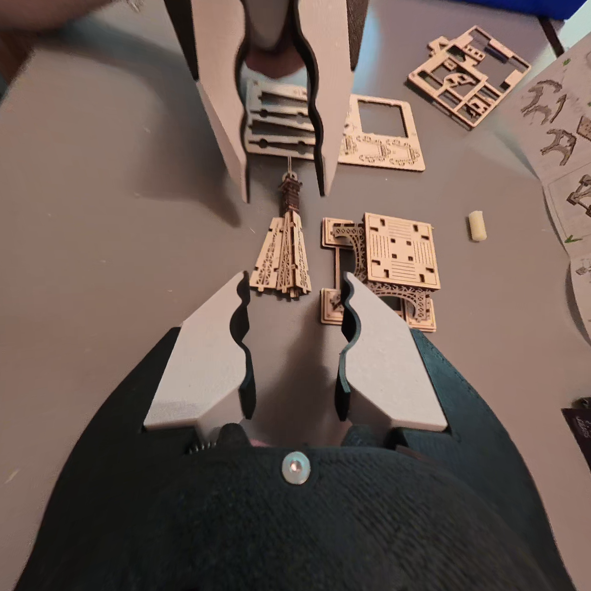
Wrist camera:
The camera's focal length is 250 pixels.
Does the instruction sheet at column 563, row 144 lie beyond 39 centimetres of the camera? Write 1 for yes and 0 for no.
0
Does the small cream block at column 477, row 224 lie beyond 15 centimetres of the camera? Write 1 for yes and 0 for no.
1
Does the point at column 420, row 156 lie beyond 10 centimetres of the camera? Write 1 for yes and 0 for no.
1
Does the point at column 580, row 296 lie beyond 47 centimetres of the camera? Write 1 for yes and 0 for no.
0
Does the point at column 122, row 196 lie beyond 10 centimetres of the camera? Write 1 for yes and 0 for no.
1
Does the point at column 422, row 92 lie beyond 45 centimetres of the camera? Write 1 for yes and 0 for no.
0
